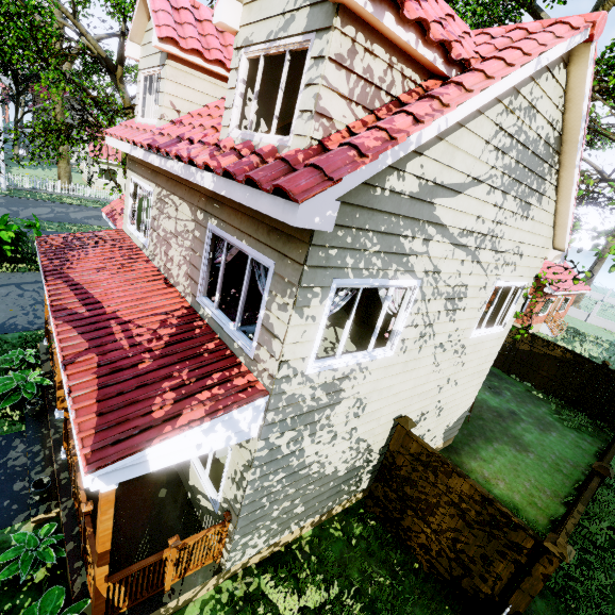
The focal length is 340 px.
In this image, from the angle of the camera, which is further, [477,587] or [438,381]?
[438,381]

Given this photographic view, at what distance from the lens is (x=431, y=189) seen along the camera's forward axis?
15.2ft

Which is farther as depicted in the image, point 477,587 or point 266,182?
point 477,587

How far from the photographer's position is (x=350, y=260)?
13.8 feet

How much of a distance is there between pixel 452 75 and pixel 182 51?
5.28 m

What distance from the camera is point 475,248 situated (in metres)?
6.20

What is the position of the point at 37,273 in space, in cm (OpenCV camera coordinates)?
(-1164, -144, 1429)

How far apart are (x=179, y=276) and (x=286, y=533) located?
525cm

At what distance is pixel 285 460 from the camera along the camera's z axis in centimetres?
528

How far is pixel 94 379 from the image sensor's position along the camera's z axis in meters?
4.28

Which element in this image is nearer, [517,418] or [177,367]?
[177,367]

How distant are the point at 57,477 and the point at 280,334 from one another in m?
5.52

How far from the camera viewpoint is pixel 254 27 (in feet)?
14.1

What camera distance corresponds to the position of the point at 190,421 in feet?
12.5

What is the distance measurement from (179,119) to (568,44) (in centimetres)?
662

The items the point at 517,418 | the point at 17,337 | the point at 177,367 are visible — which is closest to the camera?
the point at 177,367

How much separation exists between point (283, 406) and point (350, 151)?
3.27 m

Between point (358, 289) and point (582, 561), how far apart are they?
29.6ft

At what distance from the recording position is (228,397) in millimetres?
4226

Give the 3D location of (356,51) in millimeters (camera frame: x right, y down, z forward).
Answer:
(518, -2700, 3560)

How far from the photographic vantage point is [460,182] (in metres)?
4.97

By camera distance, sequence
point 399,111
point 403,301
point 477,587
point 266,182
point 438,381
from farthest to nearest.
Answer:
point 438,381 → point 477,587 → point 403,301 → point 399,111 → point 266,182

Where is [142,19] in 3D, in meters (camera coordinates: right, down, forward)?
(-3.65, -6.34, 7.27)
